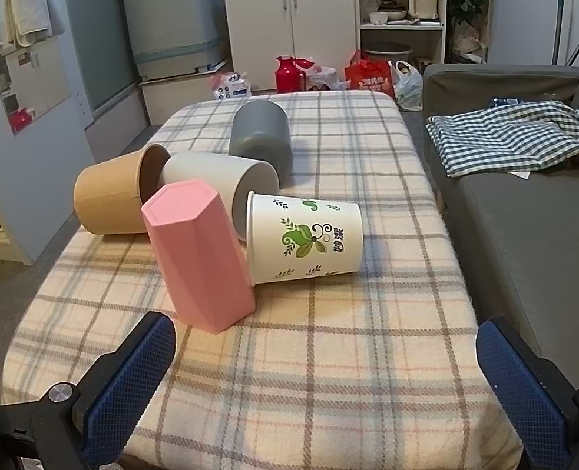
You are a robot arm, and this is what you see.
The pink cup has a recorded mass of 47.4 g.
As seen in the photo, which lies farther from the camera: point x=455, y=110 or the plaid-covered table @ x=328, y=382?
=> point x=455, y=110
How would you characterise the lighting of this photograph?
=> The scene is evenly lit by soft indoor light.
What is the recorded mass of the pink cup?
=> The recorded mass of the pink cup is 47.4 g.
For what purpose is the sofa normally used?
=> It is normally used for sitting or resting.
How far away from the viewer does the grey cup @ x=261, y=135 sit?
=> 13.9 inches
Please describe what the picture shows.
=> The picture shows five cups in various colours lying on a table covered with a plaid cloth, with a dark sofa to the right, cabinets in the background and two gripper fingers at the lower edges.
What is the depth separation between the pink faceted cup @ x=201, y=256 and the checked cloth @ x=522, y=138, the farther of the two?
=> 20.2 inches
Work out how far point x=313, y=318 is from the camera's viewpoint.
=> 10.0 inches
